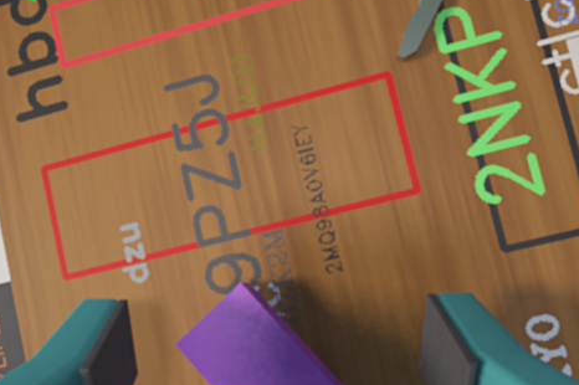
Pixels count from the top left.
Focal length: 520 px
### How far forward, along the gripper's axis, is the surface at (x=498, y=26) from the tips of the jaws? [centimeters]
4.2cm

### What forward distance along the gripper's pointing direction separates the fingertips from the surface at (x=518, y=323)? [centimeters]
0.9cm

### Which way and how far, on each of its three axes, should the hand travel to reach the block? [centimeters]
left: 0.4cm / down: 1.0cm / forward: 0.1cm

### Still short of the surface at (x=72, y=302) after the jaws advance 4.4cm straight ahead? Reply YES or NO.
NO

